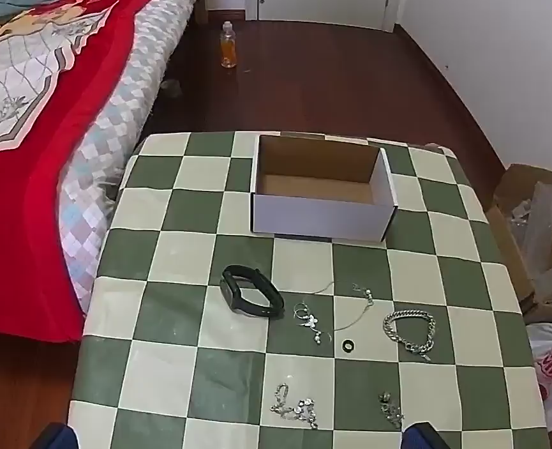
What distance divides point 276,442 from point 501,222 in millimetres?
883

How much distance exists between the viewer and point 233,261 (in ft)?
1.576

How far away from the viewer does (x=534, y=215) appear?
0.962 m

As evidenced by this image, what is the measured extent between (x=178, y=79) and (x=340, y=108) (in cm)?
72.4

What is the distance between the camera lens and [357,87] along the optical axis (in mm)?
1709

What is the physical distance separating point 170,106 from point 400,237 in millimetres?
1247

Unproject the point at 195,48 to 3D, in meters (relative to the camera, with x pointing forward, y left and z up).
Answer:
(1.925, 0.397, 0.964)

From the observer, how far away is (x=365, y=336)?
0.424 m

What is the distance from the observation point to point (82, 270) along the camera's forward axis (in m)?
0.539

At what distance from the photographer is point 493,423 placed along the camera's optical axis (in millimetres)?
360

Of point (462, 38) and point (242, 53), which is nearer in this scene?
point (462, 38)

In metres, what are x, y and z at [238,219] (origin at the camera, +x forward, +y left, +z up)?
(0.527, 0.050, 0.007)

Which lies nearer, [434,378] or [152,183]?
[434,378]

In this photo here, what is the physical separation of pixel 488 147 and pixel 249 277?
1.362 m

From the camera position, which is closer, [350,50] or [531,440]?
[531,440]

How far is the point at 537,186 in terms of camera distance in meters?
0.947

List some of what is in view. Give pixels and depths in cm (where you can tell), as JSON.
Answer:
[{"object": "heavy silver chain bracelet", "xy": [411, 331]}, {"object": "little black ring", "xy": [347, 348]}, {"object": "black band", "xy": [251, 290]}, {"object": "open cardboard box", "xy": [321, 216], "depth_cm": 48.1}, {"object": "thin wire necklace", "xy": [368, 301]}]

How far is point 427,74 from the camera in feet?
6.296
